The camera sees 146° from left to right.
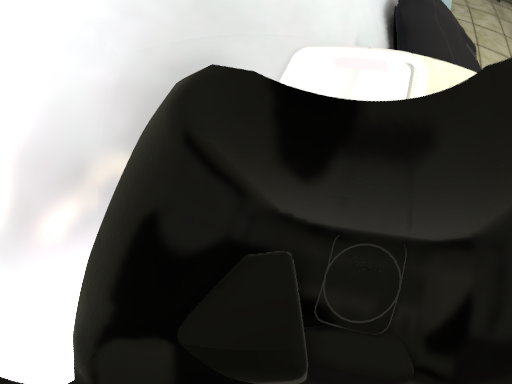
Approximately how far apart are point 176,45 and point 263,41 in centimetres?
11.7

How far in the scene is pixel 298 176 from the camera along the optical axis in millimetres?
35

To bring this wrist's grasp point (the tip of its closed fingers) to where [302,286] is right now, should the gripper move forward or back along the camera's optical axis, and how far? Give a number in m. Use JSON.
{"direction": "back", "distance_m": 0.099}

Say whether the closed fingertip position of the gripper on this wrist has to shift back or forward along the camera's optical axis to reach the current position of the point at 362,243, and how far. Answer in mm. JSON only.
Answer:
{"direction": "back", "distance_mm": 102}

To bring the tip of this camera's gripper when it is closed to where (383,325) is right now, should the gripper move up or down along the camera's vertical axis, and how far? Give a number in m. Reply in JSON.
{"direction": "down", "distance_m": 0.022}

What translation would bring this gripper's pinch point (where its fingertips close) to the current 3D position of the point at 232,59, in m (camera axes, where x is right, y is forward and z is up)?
(-0.032, 0.038, 0.169)

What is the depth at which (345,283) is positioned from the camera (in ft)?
0.17

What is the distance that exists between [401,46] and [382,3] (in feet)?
0.59

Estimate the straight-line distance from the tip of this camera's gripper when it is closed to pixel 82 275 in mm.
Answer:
224

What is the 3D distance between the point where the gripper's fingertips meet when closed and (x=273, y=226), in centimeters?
9.6

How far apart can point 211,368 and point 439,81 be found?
0.50 metres

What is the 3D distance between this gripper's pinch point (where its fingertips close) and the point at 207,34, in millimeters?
191

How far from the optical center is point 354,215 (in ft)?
0.14

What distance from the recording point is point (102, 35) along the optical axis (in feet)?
0.32

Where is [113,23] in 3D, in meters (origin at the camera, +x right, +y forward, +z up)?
(-0.123, 0.098, 0.146)

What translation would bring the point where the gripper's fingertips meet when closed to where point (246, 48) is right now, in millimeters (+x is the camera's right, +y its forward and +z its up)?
(-16, 42, 190)

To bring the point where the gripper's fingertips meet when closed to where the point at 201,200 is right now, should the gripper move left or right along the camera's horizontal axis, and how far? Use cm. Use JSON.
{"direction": "left", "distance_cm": 1.6}

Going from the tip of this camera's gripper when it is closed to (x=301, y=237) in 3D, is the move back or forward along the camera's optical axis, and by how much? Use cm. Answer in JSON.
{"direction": "back", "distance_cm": 9.4}

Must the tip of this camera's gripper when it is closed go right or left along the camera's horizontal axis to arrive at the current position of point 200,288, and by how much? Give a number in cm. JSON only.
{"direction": "left", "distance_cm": 1.8}

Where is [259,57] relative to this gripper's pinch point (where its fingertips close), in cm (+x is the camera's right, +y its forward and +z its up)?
(-0.1, 5.9, 18.8)
